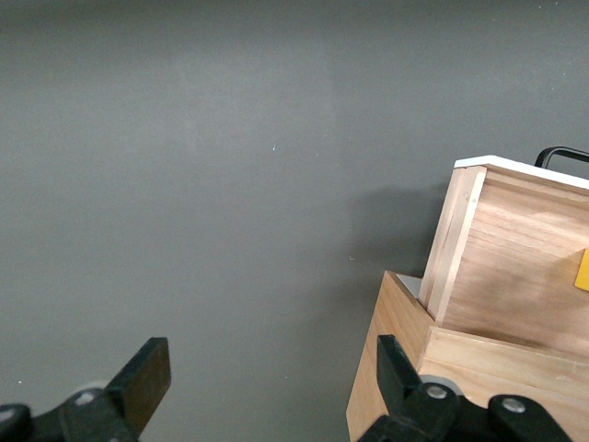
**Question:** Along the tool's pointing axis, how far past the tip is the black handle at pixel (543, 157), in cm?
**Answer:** Around 24.3 cm to go.

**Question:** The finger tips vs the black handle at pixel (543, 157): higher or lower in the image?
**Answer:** In the image, the finger tips appear lower than the black handle at pixel (543, 157).

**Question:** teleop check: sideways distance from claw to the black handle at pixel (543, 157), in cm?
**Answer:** About 28.6 cm to the right, I think.

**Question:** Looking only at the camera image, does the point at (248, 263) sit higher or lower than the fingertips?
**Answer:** The point at (248, 263) is higher in the camera image.

